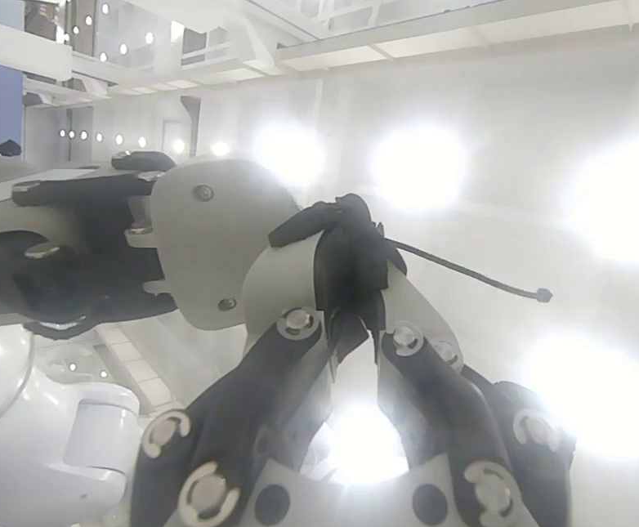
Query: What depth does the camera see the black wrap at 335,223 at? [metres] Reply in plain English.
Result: It's 0.12 meters away.
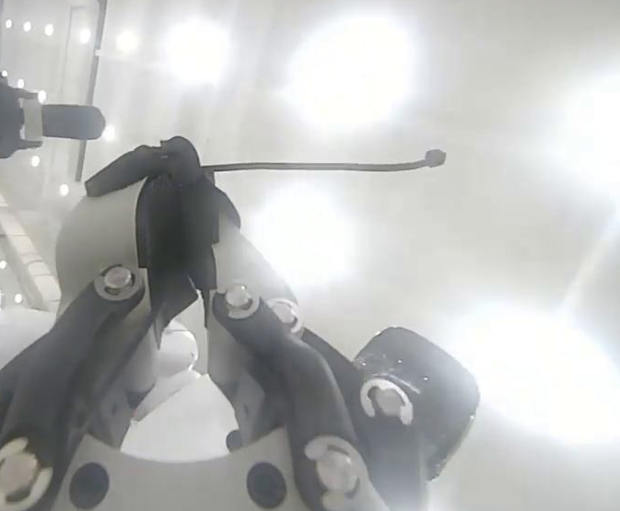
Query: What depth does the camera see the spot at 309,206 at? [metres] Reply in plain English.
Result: It's 4.93 meters away.
